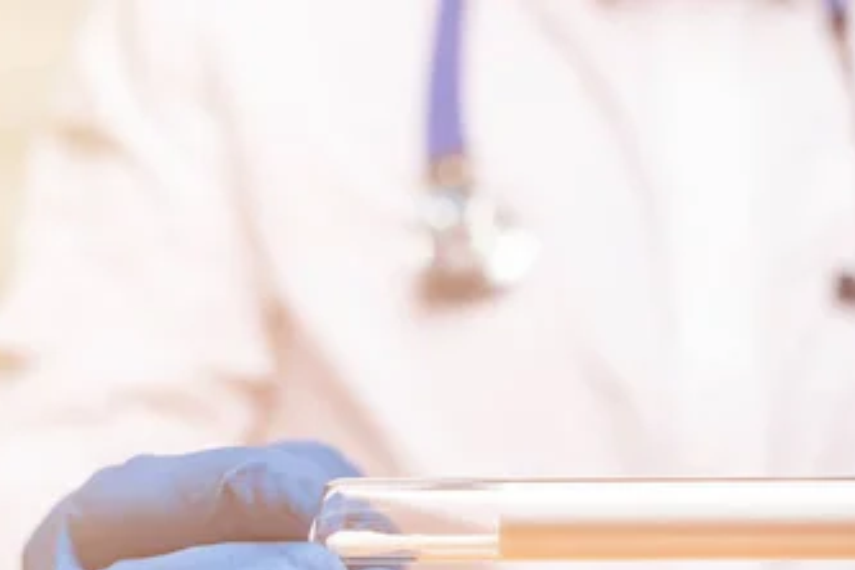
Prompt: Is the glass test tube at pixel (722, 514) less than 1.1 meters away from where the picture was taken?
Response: yes

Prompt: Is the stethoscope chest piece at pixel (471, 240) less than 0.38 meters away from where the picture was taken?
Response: no

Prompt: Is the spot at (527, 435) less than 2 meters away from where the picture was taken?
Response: yes

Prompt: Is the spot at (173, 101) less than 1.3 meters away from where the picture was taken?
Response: yes

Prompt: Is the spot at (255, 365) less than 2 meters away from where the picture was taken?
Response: yes

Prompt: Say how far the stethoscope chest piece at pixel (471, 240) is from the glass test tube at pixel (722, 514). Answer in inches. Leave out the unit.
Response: 13.3

